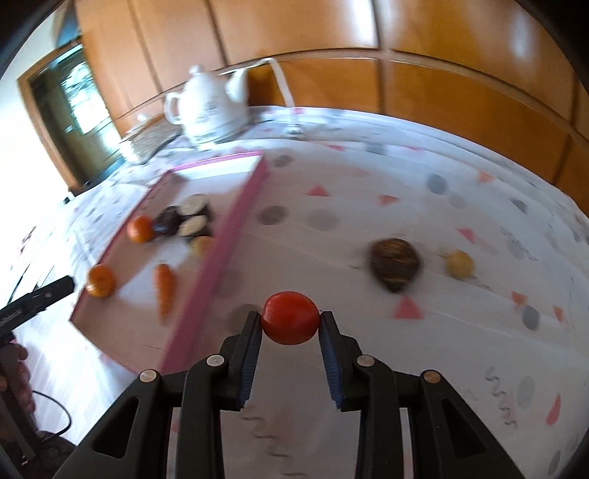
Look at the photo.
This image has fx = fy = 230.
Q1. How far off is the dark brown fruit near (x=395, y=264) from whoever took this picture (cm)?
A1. 16.2

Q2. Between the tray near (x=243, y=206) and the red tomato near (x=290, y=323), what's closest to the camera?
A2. red tomato

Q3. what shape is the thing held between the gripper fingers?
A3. It's round, close to a ball.

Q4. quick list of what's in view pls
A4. tomato, pink box with produce, dark wrinkled item, small yellowish item, white kettle, gripper fingers

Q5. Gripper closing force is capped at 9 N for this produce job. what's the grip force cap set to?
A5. 9 N

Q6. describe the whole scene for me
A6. A black gripper holds a red tomato over a table with a white patterned cloth. A shallow pink-sided box on the left holds a carrot and other produce, while a dark wrinkled item and a small yellowish one sit on the cloth to the right. A white kettle stands at the back near curved wooden panels.

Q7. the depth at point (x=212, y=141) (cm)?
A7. 41.8

